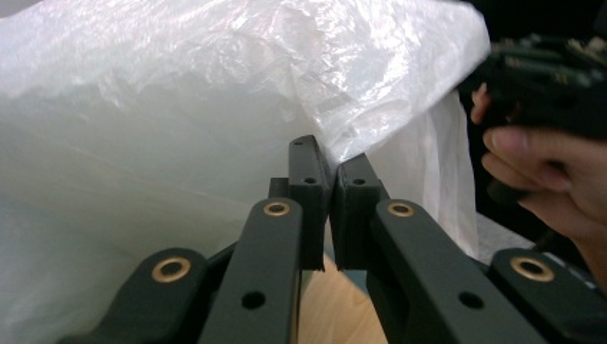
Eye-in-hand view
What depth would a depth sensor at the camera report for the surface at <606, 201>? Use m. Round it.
0.18 meters
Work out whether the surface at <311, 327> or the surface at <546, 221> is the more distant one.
the surface at <311, 327>
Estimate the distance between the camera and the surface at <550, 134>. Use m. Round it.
0.17 meters
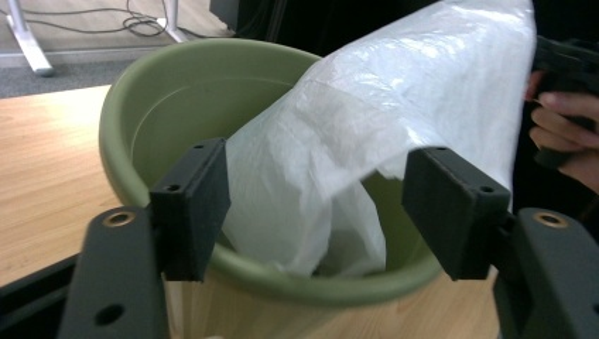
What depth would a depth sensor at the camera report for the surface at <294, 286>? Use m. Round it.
0.12 meters
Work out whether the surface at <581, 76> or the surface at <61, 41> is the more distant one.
the surface at <61, 41>
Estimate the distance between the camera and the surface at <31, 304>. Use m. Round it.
0.06 meters
